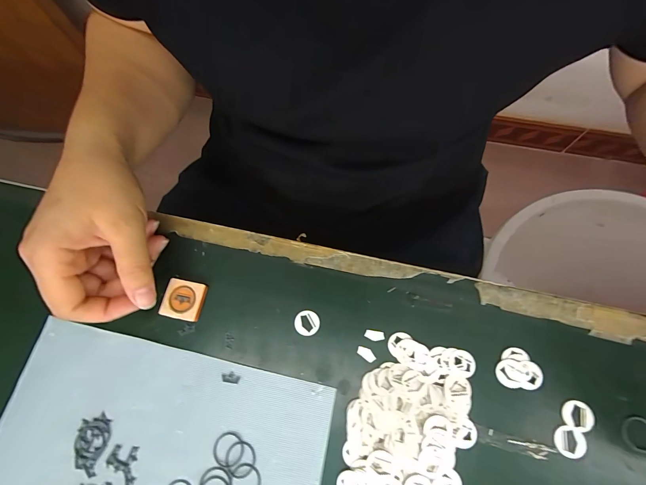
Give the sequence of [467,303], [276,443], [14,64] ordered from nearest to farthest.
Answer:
[276,443], [467,303], [14,64]

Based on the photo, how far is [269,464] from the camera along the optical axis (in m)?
0.202

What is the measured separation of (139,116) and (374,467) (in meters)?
0.327

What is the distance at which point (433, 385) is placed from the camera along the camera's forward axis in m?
0.208

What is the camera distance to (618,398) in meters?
0.201

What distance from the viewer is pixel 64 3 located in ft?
2.588

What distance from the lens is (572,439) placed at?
0.641 feet

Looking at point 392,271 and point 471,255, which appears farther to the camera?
point 471,255

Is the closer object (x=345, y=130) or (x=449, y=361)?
(x=449, y=361)

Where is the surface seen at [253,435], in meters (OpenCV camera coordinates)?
(-0.048, 0.133, 0.207)

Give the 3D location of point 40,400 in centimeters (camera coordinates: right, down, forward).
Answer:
(-20.6, 11.6, 22.0)

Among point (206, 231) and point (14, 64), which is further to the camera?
point (14, 64)

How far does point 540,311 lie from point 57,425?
0.357 m

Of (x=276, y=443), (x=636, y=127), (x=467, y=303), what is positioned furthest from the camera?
(x=636, y=127)

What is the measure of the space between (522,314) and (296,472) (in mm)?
193

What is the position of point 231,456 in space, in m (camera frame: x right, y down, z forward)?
(-0.062, 0.145, 0.205)

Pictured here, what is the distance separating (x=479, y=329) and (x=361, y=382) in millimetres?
95

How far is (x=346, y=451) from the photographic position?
201mm

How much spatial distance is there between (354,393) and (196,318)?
131mm

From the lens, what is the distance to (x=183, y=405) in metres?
0.216

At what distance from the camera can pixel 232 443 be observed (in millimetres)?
207

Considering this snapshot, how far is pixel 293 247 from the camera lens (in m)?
0.250

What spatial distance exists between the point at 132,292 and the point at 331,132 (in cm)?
20.1
